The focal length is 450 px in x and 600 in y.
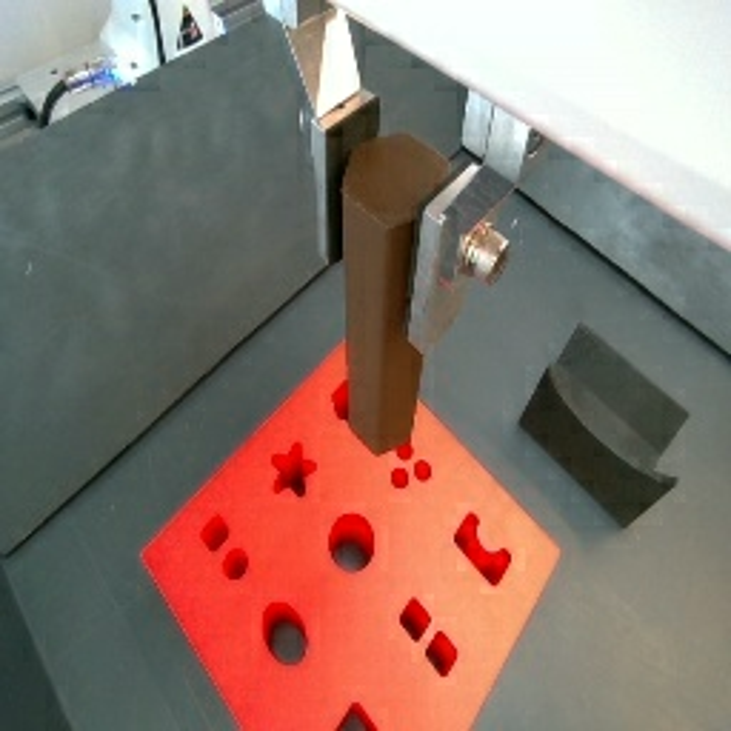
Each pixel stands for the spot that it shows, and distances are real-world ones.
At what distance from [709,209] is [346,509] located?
1.036ft

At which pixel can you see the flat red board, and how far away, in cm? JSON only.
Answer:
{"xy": [358, 543], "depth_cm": 38.8}

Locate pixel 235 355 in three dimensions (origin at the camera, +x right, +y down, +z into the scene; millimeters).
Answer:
(-128, -10, 472)

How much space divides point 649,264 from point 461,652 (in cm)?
43.3

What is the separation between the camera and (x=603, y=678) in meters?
0.356

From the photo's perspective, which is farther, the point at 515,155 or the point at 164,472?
the point at 164,472

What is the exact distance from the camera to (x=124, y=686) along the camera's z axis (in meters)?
0.336

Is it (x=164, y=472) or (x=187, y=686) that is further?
(x=164, y=472)

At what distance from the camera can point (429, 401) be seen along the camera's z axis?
460 millimetres

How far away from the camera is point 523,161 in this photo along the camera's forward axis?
0.100 meters

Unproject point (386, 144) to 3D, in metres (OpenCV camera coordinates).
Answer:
(0.009, -0.053, 0.141)

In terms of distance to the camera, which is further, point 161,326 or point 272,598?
point 161,326

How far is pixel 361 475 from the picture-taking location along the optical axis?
36.8cm

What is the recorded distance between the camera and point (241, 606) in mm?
319

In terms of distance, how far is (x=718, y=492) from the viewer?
43.3 centimetres

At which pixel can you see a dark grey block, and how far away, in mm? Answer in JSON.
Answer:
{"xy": [603, 415], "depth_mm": 456}

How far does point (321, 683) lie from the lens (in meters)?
0.300

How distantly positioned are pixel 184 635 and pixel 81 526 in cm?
12.1

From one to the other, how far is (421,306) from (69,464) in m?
0.382
